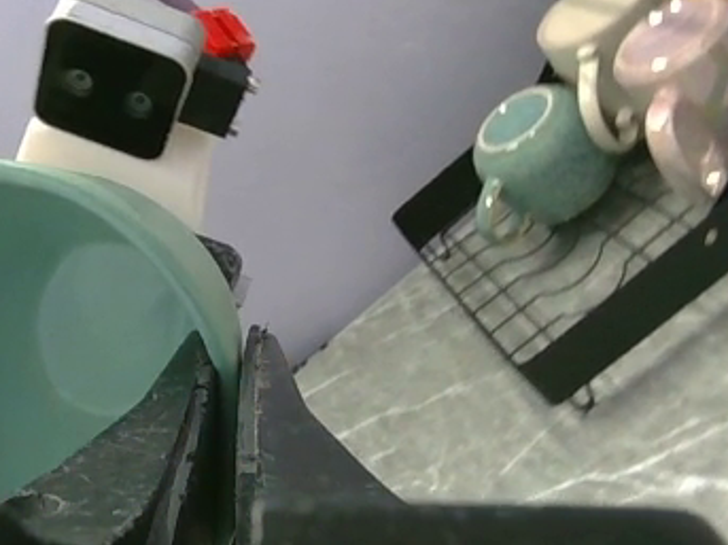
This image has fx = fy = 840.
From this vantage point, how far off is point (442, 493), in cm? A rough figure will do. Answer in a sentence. In this image, the depth of point (442, 493) is roughly 65 cm.
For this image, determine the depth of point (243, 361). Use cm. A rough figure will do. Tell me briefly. Point (243, 361) lies at roughly 12 cm from the camera.
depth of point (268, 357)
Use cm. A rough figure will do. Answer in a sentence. The distance between the camera and point (268, 357) comes out to 13 cm.
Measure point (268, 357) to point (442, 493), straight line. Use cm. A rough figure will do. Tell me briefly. Between point (268, 357) and point (442, 493), the distance is 55 cm.
